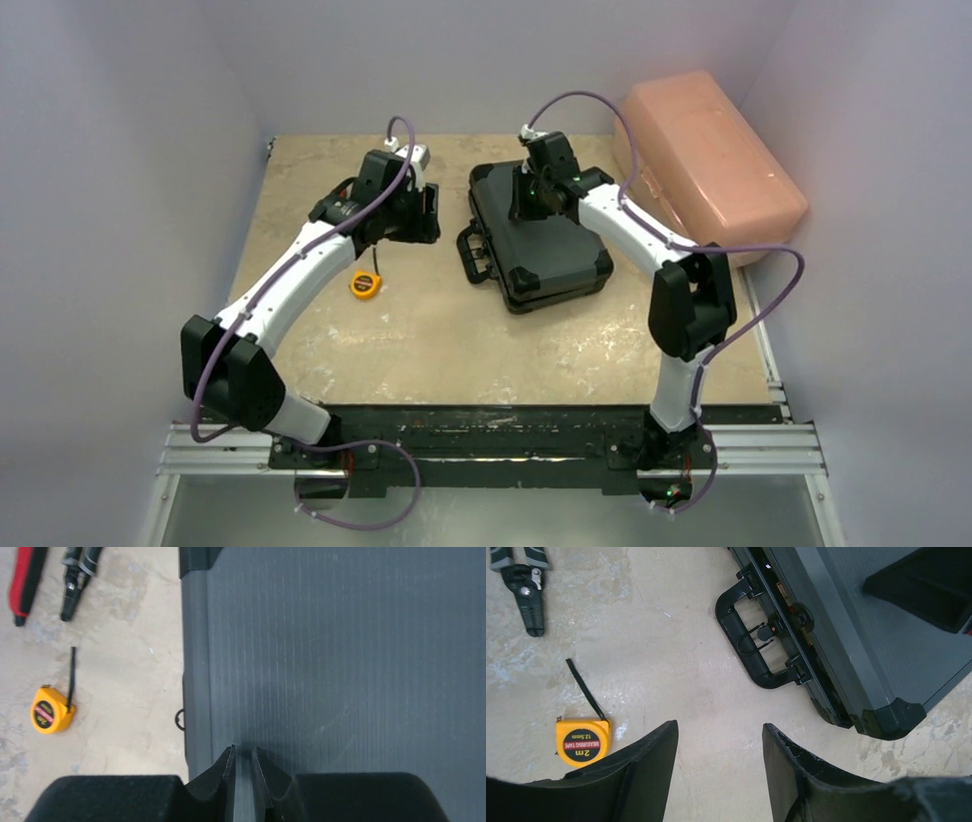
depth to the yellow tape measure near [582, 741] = 287 mm
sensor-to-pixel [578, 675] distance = 297 mm
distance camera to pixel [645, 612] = 307 mm
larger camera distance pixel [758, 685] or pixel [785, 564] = pixel [758, 685]
